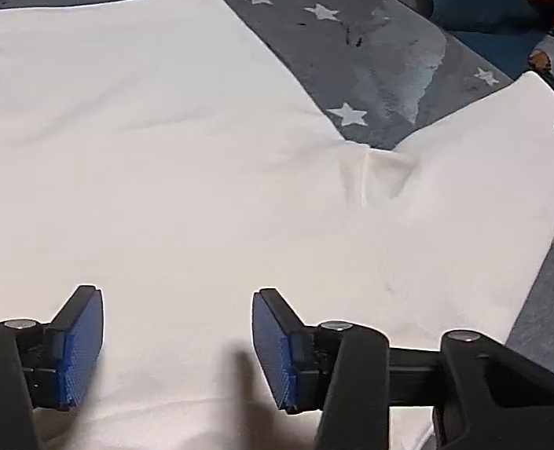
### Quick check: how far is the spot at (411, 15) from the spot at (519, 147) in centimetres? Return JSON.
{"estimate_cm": 20.7}

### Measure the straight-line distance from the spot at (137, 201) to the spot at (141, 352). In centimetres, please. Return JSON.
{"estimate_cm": 7.7}

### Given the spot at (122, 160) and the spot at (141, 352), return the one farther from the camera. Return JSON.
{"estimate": "spot at (122, 160)"}

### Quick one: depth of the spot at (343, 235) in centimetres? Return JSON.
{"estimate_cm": 23.6}

